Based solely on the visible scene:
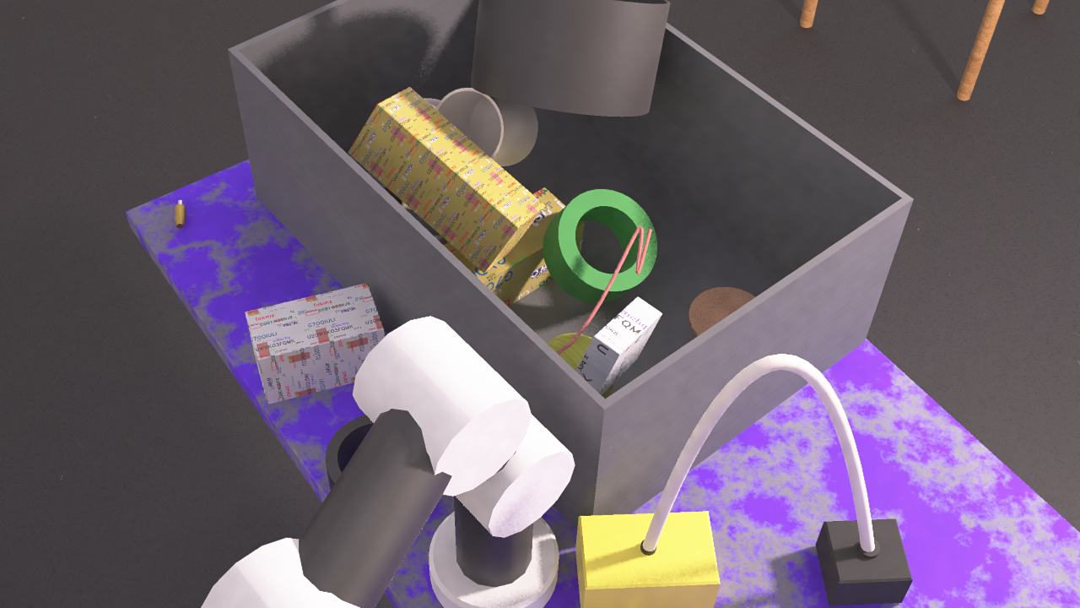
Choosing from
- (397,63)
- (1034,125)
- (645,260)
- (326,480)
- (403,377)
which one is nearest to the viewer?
(403,377)

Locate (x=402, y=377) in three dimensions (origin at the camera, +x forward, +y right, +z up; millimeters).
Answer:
(949, -99, -53)

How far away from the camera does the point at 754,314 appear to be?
1.181 meters

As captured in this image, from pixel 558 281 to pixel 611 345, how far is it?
0.200m

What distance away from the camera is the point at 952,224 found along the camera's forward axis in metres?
2.501

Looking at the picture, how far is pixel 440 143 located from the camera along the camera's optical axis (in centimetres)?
134.4

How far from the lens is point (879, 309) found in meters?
2.356

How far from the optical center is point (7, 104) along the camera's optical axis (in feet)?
8.697

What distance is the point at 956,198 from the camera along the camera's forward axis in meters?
2.547

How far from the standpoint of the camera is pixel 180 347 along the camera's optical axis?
2258 millimetres

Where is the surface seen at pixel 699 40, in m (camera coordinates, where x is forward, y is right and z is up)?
(2.842, 0.345, 0.570)

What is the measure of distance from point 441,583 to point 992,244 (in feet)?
5.345

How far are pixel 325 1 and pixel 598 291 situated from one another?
68.35 inches

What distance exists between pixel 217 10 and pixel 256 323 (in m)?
1.724

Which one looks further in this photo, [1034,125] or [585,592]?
[1034,125]

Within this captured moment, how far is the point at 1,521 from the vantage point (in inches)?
79.84

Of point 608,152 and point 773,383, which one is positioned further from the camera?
point 608,152
